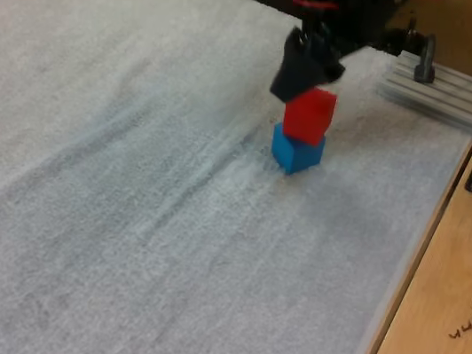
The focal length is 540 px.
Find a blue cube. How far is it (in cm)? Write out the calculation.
Location: (296, 154)
Opposite edges: (271, 144), (321, 160)
Apparent size = √((321 − 271)² + (160 − 144)²) = 52 px
Real size ≈ 5.6 cm
Distance from the camera = focal length × real size / apparent size = 540 × 5.6 / 52 = 58.2 cm
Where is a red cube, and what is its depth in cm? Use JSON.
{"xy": [310, 115], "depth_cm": 53.2}
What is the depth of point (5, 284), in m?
0.476
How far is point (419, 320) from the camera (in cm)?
48.2
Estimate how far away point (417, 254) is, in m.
0.529
